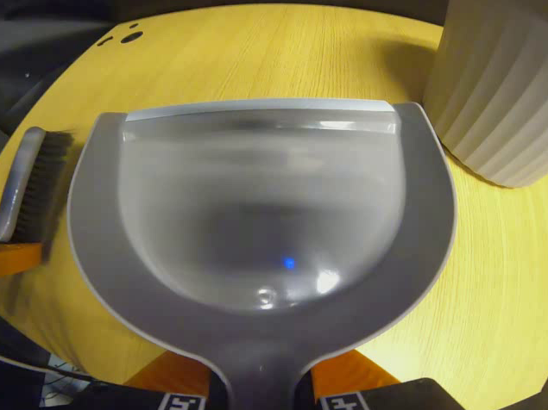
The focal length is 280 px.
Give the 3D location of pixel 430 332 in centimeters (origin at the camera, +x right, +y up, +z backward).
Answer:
(11.2, -10.1, -15.3)

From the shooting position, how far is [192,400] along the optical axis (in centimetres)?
6.1

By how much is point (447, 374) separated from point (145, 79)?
0.471 meters

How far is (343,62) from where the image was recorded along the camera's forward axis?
27.6cm

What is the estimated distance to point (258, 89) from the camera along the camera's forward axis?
26.4 cm

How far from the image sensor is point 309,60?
0.279 meters

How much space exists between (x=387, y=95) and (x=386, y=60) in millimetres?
79

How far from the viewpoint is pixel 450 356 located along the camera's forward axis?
142 millimetres

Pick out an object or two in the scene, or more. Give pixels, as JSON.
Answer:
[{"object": "desk", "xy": [529, 259]}]

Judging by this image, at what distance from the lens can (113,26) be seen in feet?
1.375

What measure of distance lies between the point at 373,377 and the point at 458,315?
0.128 meters

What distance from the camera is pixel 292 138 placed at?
16.8 centimetres

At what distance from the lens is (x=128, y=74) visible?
0.311 metres

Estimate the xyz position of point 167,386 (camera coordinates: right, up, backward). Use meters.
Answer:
(-0.036, -0.073, -0.072)
